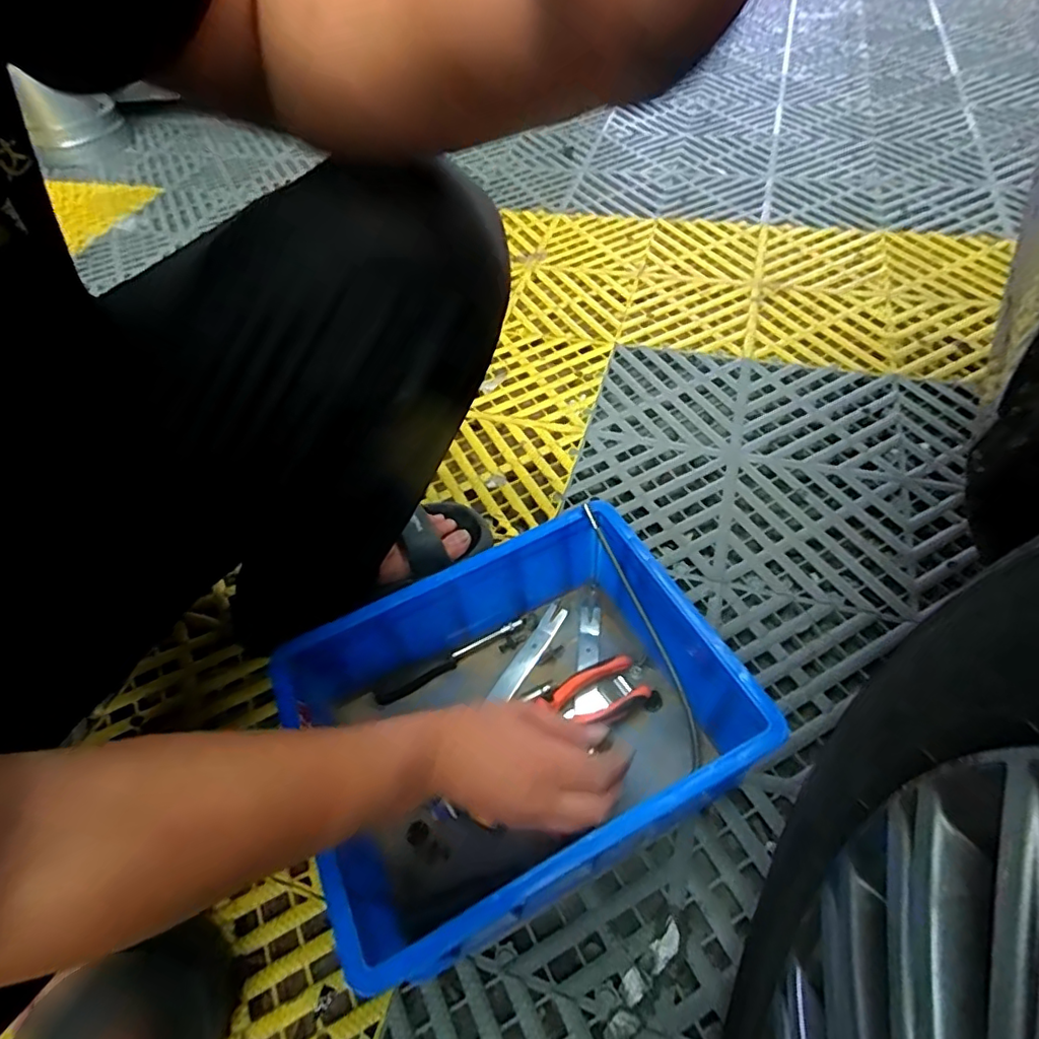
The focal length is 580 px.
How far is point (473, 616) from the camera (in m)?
0.443
